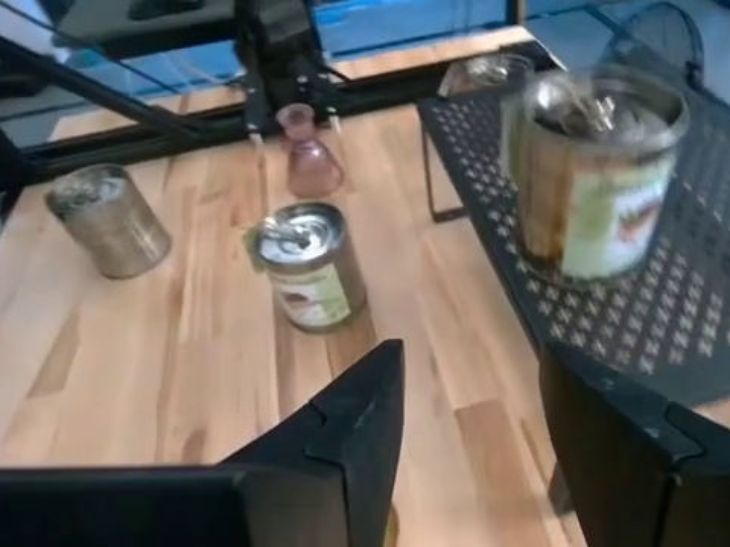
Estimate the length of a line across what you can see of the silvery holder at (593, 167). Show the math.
Physical size: about 10.5 cm
Edges: (596, 70), (596, 277)
Apparent size = 277 - 70 = 207 px
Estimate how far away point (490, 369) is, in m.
0.39
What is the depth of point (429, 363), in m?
0.40
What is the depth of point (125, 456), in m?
0.37
